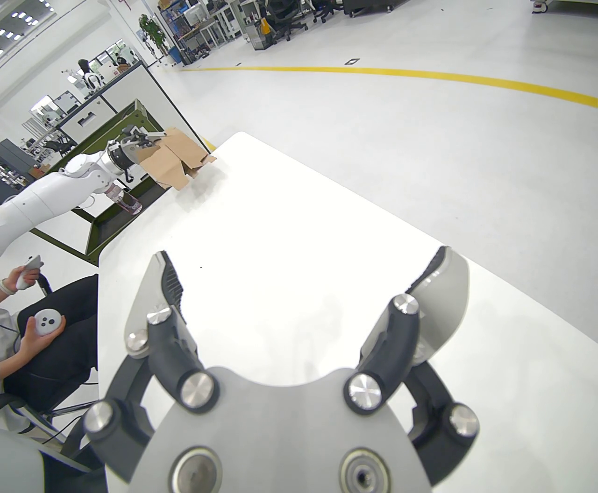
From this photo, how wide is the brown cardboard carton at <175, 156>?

14.5 centimeters wide.

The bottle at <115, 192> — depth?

The bottle at <115, 192> sits about 64.4 centimeters away.

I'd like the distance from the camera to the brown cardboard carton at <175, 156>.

Maybe 55.5 centimeters.

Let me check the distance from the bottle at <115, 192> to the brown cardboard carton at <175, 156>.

My estimate is 26.2 centimeters.

